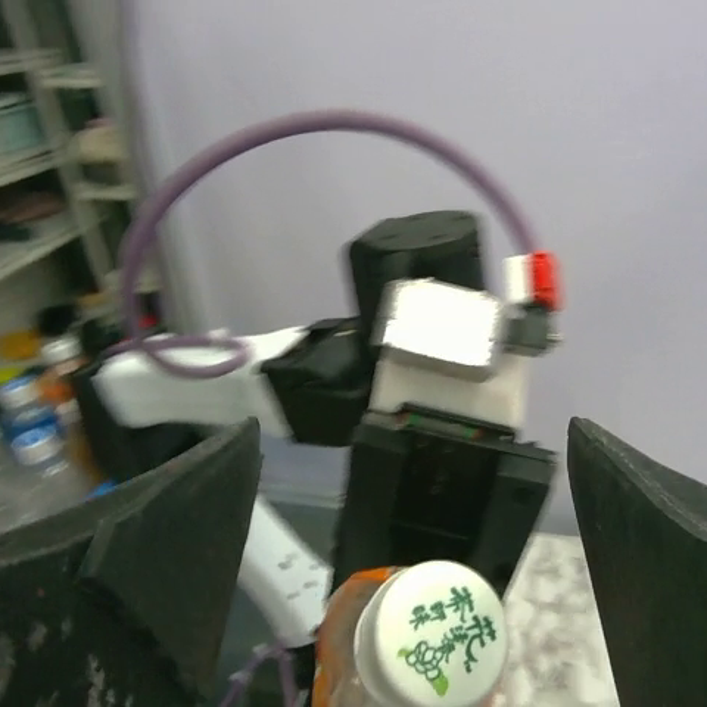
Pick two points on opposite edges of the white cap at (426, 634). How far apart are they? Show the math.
Actual size ≈ 3.2 cm
Endpoints: (355, 634), (507, 634)
Size in the image = 507 - 355 = 152 px
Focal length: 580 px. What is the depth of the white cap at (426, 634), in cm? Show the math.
Depth = focal length · actual size / size in the image = 580 · 3.2 / 152 = 12.2 cm
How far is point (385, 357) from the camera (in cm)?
20.8
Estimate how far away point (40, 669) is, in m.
0.068
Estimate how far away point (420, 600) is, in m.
0.122
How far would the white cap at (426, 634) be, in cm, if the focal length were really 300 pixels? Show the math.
Depth = focal length · actual size / size in the image = 300 · 3.2 / 152 = 6.3 cm
